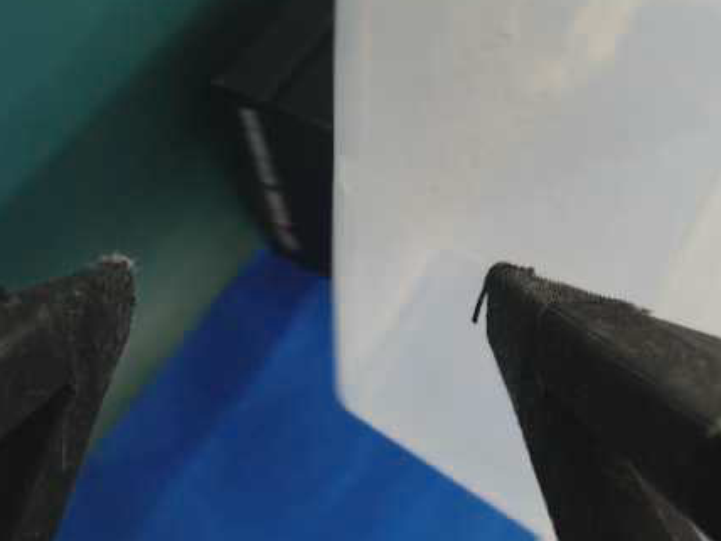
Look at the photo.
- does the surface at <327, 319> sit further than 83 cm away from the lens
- No
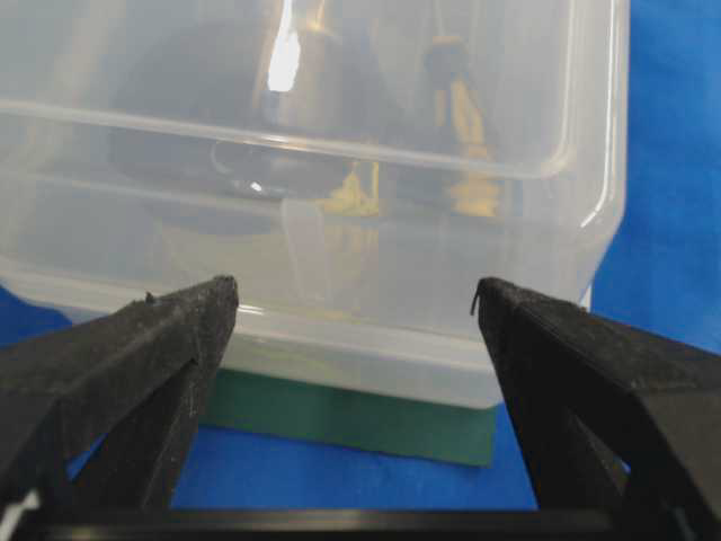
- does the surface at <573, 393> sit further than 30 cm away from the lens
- No
